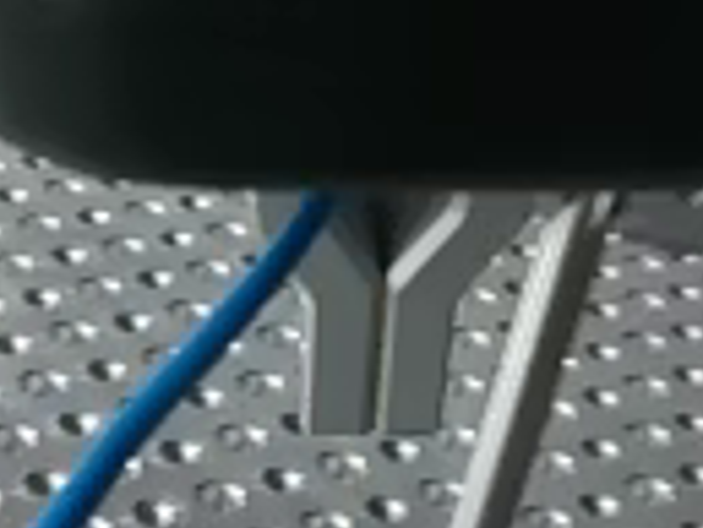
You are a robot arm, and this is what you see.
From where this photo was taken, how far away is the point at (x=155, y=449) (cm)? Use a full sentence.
The point at (x=155, y=449) sits 30.6 cm from the camera.
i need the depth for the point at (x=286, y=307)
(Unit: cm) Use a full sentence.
The range from the camera to the point at (x=286, y=307) is 36.2 cm.
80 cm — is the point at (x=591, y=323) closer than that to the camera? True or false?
True
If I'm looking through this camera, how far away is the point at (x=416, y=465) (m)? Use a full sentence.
Measured from the camera, the point at (x=416, y=465) is 0.322 m away.
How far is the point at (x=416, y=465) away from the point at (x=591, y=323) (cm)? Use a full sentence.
The vector from the point at (x=416, y=465) to the point at (x=591, y=323) has a length of 8.3 cm.
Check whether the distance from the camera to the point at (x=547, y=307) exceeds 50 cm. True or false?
False
